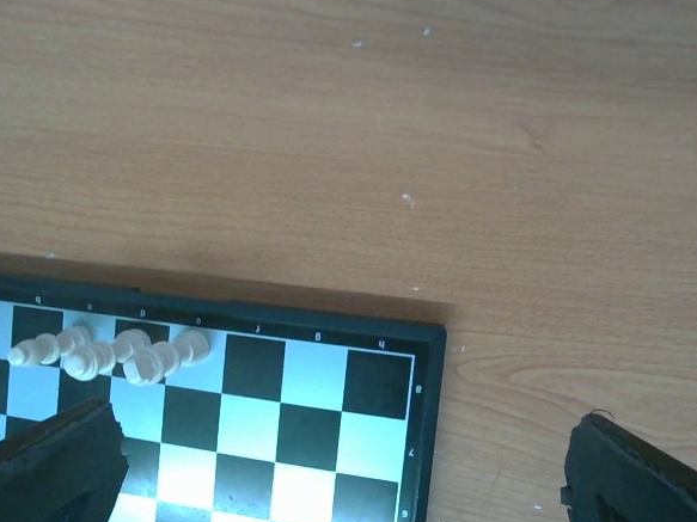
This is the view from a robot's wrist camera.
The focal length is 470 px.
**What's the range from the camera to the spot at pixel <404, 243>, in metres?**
0.24 m

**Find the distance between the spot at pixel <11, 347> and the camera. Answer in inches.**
10 in

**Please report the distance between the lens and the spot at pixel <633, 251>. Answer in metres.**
0.23 m

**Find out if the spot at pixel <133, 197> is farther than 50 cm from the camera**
no

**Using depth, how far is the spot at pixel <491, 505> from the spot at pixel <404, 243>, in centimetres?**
14 cm

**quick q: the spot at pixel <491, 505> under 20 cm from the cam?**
no

